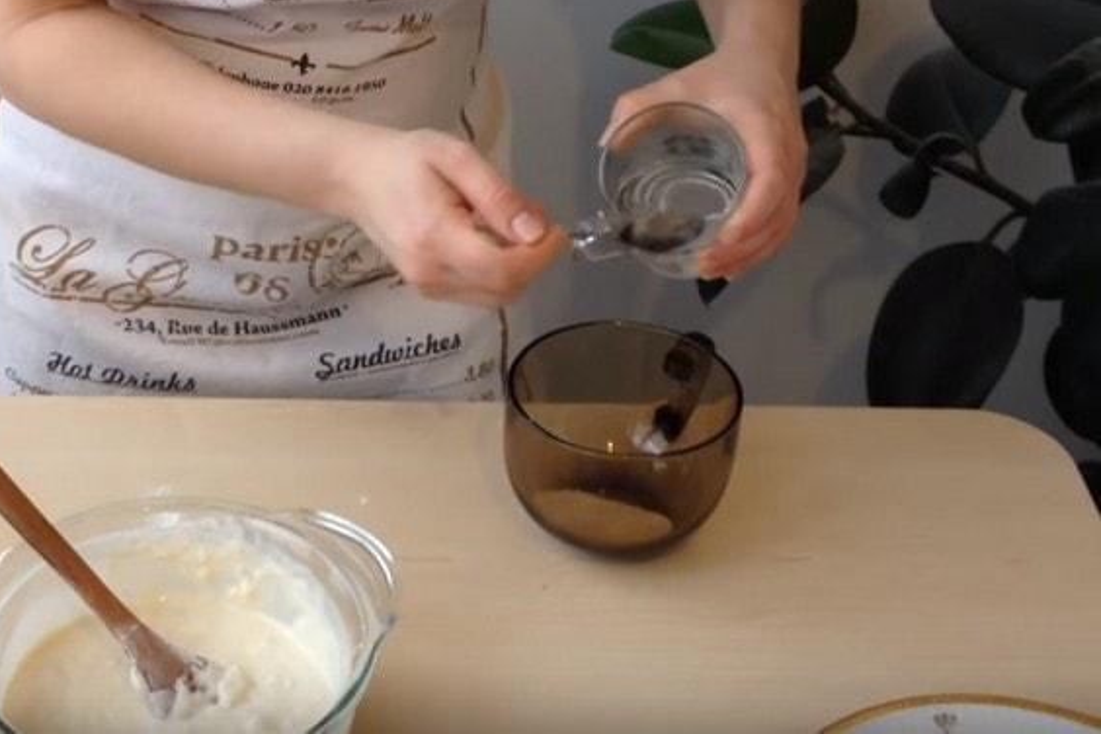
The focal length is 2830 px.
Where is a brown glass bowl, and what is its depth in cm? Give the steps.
Pixel: (615, 436)
Edges: (506, 410), (733, 457)
Apparent span = sqrt((733 - 506)**2 + (457 - 410)**2) = 232 px
Actual span ~ 11.9 cm
Depth = focal length * actual span / apparent span = 2830 * 11.9 / 232 = 145.2 cm
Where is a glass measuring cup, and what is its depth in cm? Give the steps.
Pixel: (664, 188)
Edges: (608, 258), (717, 114)
Apparent span = sqrt((717 - 608)**2 + (258 - 114)**2) = 181 px
Actual span ~ 9.4 cm
Depth = focal length * actual span / apparent span = 2830 * 9.4 / 181 = 147.0 cm
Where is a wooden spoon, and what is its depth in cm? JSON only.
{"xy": [67, 563], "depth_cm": 135.0}
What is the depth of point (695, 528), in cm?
145.1
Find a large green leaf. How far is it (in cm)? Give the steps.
Pixel: (695, 40)
Edges: (611, 43), (856, 10)
Apparent span = sqrt((856 - 611)**2 + (43 - 10)**2) = 247 px
Actual span ~ 17.1 cm
Depth = focal length * actual span / apparent span = 2830 * 17.1 / 247 = 195.9 cm
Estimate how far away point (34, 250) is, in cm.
169.1
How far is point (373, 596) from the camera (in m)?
1.39
